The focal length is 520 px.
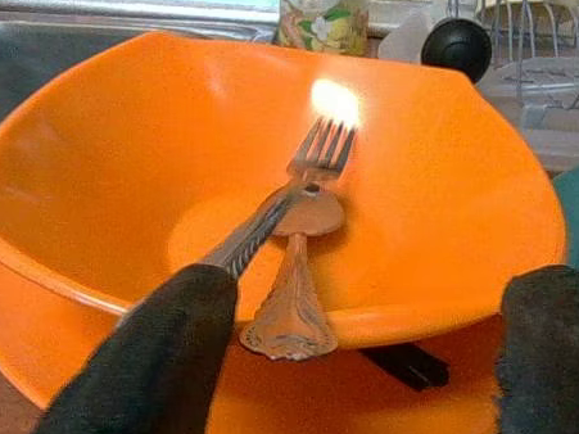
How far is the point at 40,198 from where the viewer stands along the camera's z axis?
0.564 ft

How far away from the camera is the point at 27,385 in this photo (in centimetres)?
15.1

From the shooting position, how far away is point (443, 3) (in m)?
0.546

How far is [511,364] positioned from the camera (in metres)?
0.087

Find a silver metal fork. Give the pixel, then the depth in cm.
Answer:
[289, 190], 23.3 cm

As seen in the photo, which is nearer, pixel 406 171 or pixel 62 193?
pixel 62 193

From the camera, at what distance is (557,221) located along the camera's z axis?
15.1 cm

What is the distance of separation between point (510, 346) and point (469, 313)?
35mm

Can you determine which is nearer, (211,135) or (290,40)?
(211,135)

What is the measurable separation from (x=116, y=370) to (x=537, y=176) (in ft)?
0.524

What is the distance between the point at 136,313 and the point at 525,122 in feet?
1.050

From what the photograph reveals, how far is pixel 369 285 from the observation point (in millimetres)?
206

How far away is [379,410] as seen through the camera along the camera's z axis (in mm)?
155

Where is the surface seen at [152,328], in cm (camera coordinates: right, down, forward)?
(-2.0, 1.6, 7.6)

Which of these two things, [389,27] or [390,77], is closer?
[390,77]

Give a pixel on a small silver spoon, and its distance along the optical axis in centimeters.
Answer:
(297, 280), 16.0 centimeters

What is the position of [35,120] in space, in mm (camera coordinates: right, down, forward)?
(-90, -34, 191)

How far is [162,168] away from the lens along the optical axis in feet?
0.763

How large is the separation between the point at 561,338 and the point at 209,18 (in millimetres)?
547
